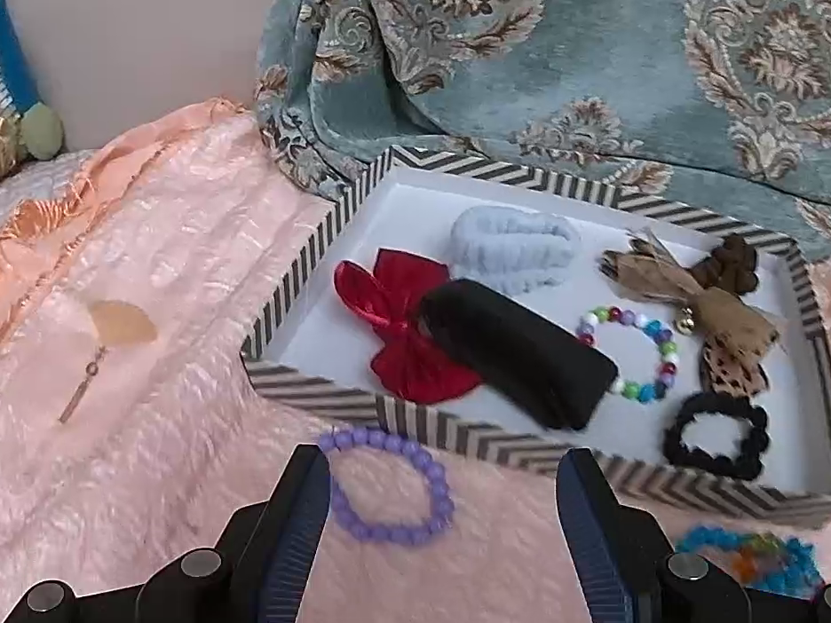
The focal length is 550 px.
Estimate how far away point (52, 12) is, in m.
0.46
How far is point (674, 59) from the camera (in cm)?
39.5
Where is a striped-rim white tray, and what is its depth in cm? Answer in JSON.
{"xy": [502, 449], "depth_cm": 25.2}
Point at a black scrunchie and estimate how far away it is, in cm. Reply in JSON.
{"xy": [715, 436], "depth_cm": 27.6}
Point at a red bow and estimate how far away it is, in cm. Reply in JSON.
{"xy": [413, 320], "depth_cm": 30.1}
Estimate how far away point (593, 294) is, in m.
0.35
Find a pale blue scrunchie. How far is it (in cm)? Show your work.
Location: (515, 245)
Edge pixels: (448, 239), (572, 262)
Span in the image = sqrt((572 - 448)^2 + (262 - 239)^2) = 126 px
True span: about 8.0 cm
Depth = focal length * true span / span in the image = 550 * 8.0 / 126 = 34.9 cm
